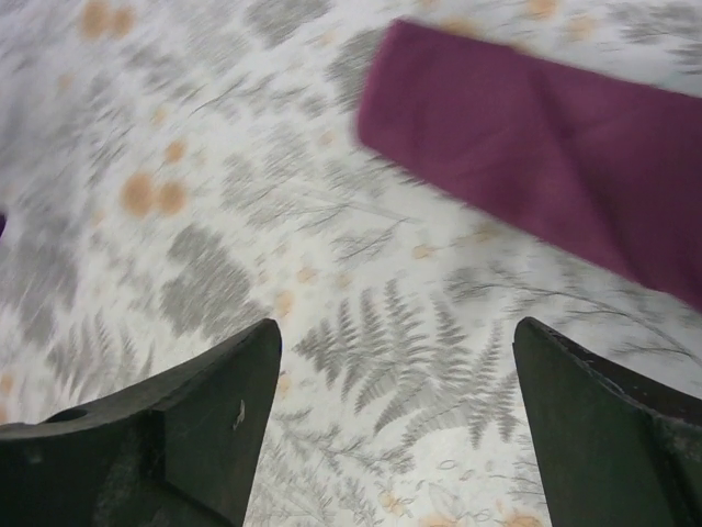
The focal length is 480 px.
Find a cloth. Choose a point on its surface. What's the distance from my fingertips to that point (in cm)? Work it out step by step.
Where the fingertips would meet: at (396, 327), depth: about 14.9 cm
Cloth: at (677, 186), depth: about 23.1 cm
Forward = object depth - fingertip depth = 23.1 - 14.9 = 8.2 cm
Right of the fingertips: about 13.7 cm
Down from the fingertips: about -5.9 cm
Total distance = sqrt(forward^2 + right^2 + down^2) = sqrt(8.2^2 + 13.7^2 + (-5.9)^2) = 17.0 cm
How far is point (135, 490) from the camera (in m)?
0.07
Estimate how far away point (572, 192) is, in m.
0.25
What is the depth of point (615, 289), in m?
0.26
